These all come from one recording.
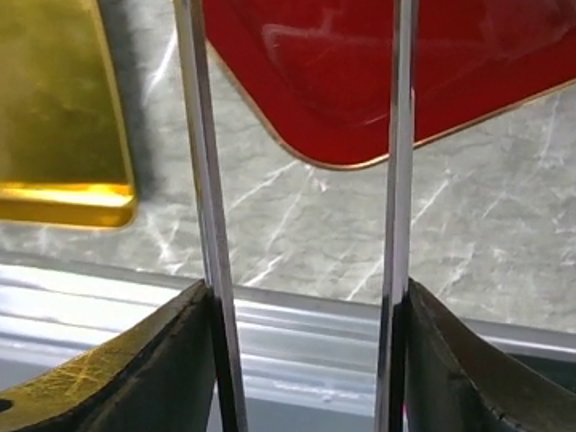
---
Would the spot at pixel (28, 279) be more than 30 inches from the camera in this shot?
no
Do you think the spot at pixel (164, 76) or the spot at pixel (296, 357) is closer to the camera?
The spot at pixel (164, 76) is nearer.
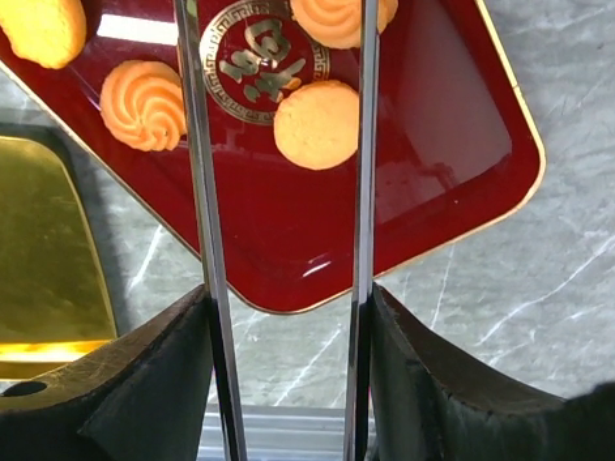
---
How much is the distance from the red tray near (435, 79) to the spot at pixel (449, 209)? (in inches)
Just about 2.8 inches.
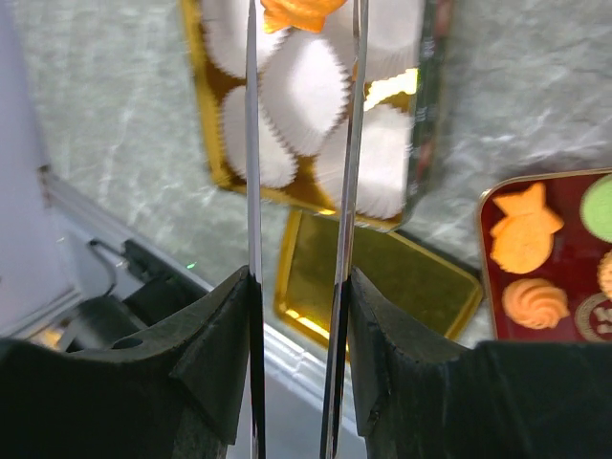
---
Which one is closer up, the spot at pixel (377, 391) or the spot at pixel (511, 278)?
Closer: the spot at pixel (377, 391)
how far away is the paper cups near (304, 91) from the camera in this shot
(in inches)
Around 10.6 inches.
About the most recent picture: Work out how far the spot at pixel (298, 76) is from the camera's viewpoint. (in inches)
Roughly 10.5 inches.
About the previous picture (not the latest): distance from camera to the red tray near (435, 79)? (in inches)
It's 8.9 inches away.
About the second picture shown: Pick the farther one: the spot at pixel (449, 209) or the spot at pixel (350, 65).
It's the spot at pixel (449, 209).
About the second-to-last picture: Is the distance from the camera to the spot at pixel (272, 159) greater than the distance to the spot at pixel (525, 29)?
yes
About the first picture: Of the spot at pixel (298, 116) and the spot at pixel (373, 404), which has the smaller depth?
The spot at pixel (298, 116) is nearer the lens.
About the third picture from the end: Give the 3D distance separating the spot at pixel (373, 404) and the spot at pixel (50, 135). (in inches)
Best guess: 9.4 inches.
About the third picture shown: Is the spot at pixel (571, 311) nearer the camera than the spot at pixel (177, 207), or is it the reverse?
The spot at pixel (571, 311) is in front.
